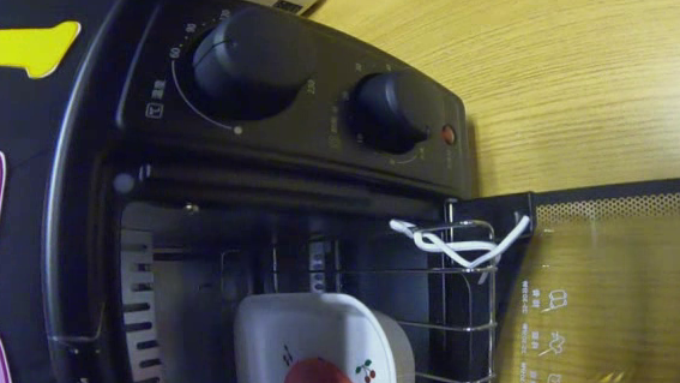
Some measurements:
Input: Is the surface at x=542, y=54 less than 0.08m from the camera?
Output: No
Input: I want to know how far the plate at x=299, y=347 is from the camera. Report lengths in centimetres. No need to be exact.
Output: 19cm
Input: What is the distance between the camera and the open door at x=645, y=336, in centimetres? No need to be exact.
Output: 13cm
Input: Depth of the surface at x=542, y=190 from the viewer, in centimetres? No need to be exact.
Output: 18cm
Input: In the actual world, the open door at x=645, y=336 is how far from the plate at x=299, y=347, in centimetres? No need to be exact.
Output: 17cm
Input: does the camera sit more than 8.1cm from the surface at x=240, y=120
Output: Yes
